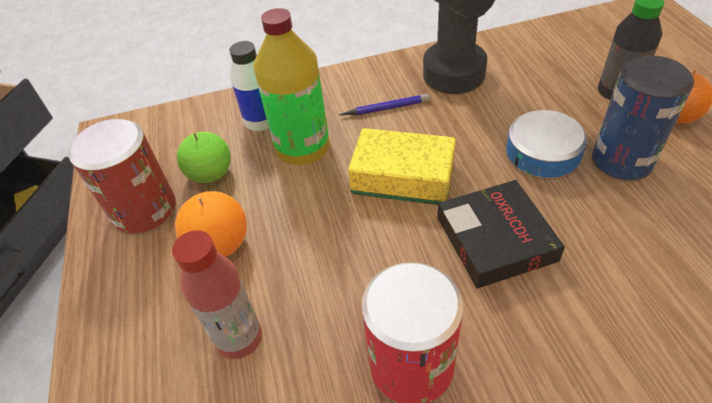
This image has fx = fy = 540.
distance from camera to the bottle at pixel [217, 295] (inches) = 16
pixel [459, 369] camera depth (inches) = 18
3D distance between the can at pixel [123, 175] and the bottle at pixel [217, 295] (inches) = 8
